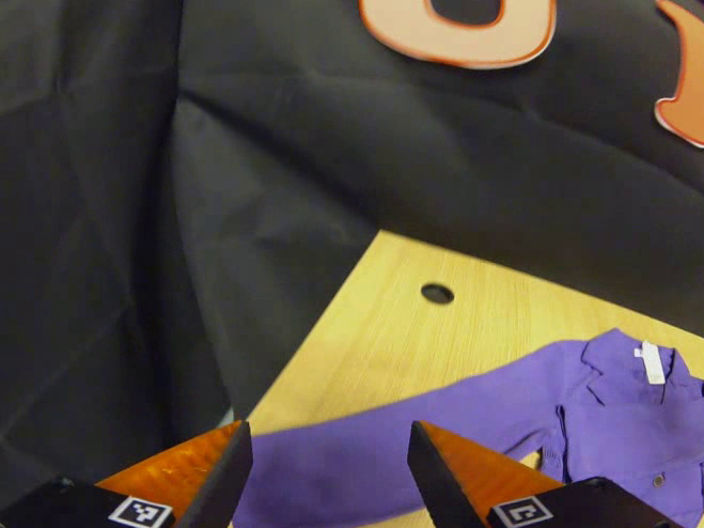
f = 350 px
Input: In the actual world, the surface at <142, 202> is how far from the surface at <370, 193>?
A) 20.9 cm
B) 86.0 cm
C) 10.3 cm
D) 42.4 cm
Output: D
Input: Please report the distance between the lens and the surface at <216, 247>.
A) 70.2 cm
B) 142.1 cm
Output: A
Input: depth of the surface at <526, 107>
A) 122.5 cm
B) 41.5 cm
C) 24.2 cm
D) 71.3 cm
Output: B
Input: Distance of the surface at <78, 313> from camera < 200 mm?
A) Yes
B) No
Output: B
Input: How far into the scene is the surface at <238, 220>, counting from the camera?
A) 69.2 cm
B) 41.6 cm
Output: A
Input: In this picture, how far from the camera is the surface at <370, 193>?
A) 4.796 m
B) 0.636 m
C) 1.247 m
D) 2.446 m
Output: B
